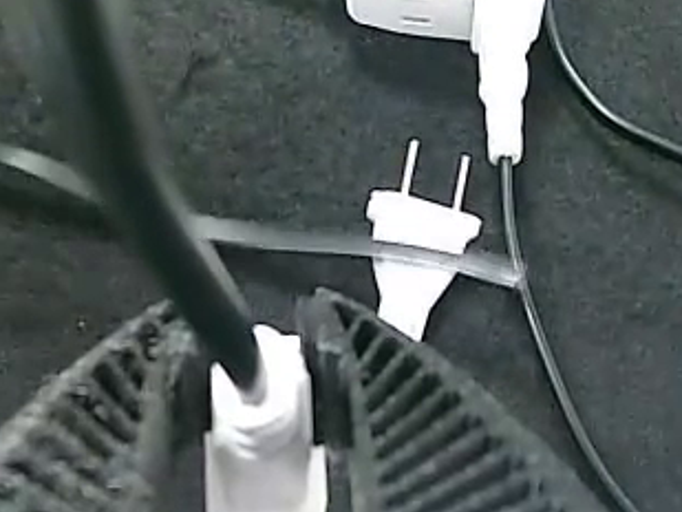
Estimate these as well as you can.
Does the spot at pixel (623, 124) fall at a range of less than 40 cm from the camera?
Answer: Yes.
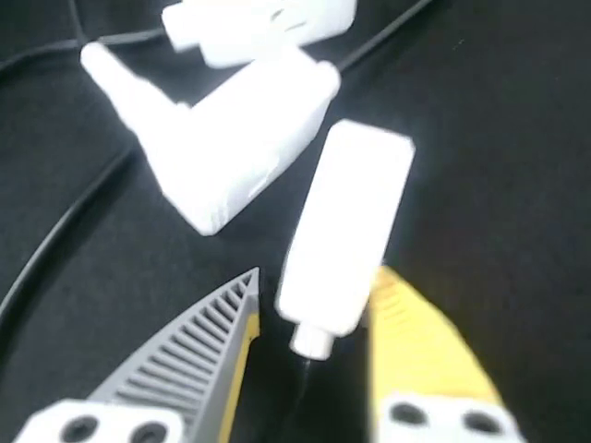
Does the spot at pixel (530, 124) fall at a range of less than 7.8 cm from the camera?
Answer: No.
